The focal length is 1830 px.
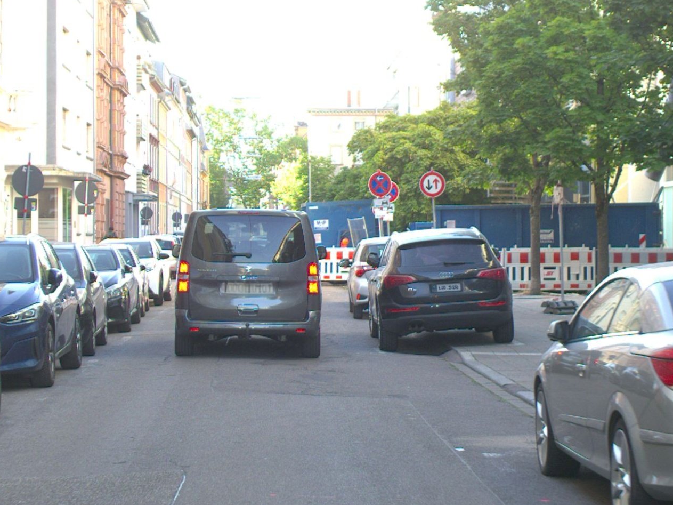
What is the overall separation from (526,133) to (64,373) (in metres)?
17.5

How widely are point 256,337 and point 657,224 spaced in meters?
22.3

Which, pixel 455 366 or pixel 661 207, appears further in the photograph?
pixel 661 207

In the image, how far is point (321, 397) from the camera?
57.4 feet

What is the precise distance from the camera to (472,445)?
13831mm

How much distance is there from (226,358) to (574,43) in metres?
12.0

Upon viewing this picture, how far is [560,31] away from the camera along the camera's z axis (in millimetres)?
32461

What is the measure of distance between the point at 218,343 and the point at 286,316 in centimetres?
105

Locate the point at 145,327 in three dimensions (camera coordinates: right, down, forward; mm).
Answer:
(-3092, 1205, 29471)

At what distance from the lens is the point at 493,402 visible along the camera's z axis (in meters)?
17.8

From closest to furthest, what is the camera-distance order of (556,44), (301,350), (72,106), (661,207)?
1. (301,350)
2. (556,44)
3. (661,207)
4. (72,106)

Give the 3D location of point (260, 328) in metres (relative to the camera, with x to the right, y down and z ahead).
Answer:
(-0.92, 0.91, 22.16)

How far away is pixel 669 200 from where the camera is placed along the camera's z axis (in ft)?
140

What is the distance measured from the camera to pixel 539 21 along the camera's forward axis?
3345cm

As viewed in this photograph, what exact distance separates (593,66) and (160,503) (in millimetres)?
22008

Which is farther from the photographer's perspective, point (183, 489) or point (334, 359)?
point (334, 359)

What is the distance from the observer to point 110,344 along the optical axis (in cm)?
2385

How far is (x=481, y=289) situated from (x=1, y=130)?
20026 millimetres

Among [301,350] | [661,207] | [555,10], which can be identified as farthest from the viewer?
[661,207]

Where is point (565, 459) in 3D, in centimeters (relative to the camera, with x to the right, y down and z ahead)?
(146, 131, 1168)

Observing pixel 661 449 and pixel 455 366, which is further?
pixel 455 366

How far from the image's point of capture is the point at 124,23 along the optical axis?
3080 inches

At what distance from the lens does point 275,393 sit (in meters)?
17.5
